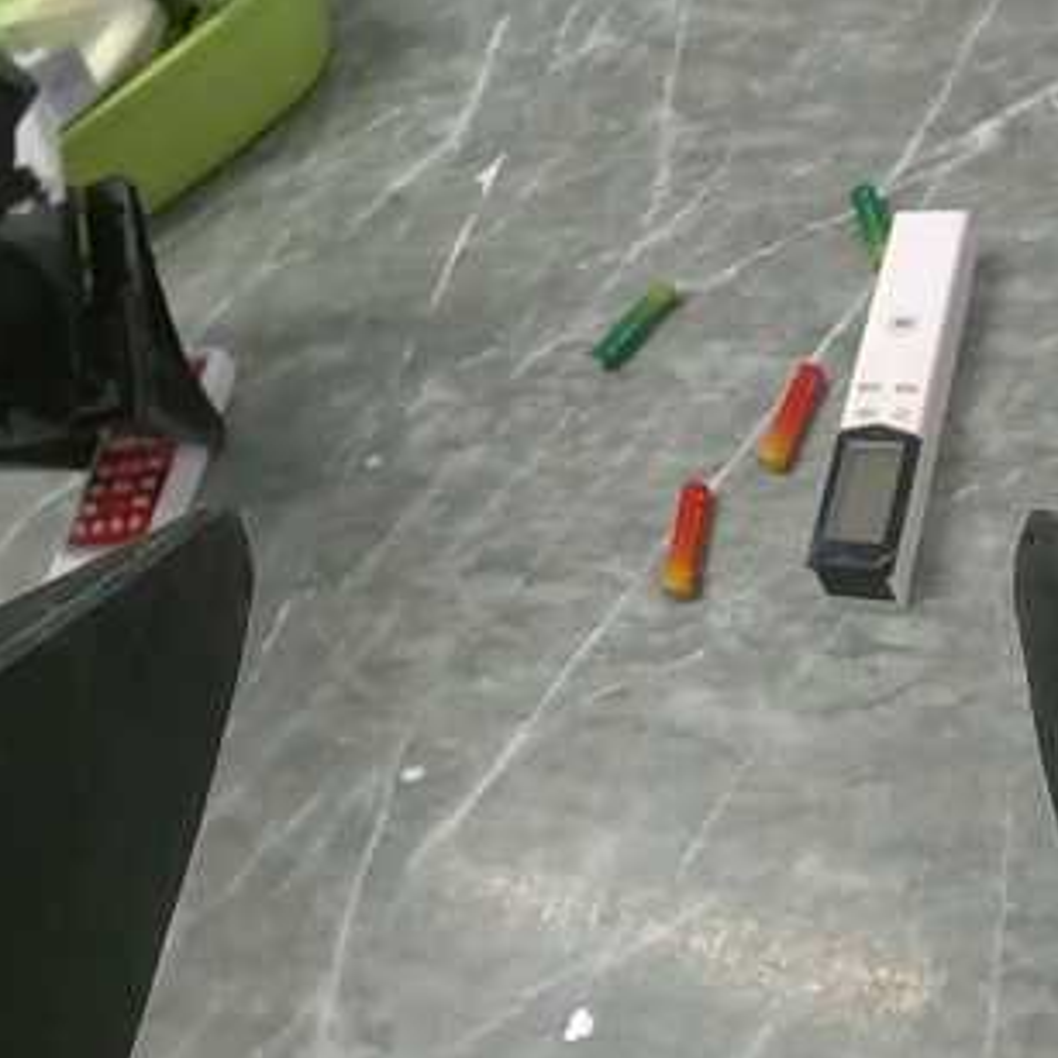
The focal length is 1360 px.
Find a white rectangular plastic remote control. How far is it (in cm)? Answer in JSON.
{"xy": [866, 535], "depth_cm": 42.9}
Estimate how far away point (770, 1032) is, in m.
0.37
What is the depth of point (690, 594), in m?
0.47
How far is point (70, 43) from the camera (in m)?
0.64
